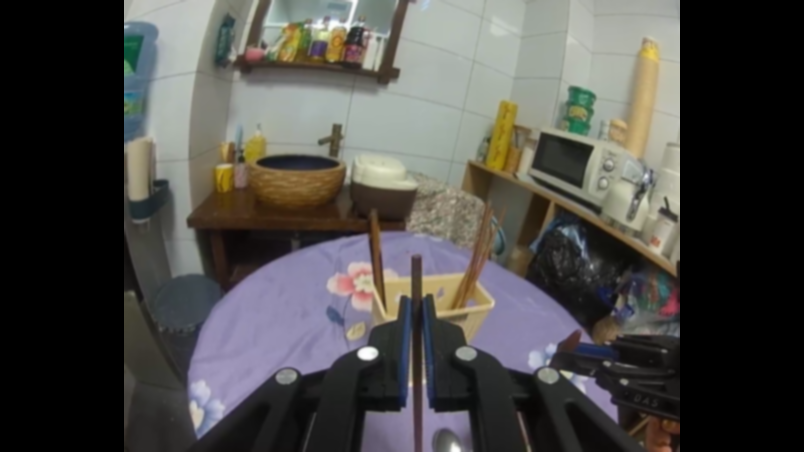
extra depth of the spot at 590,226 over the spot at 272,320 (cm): 40
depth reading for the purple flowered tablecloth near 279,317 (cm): 41
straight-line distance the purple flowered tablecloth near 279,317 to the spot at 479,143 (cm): 137
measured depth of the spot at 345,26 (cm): 92
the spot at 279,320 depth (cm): 40
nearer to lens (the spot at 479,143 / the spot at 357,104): spot at 357,104
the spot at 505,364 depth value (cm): 39
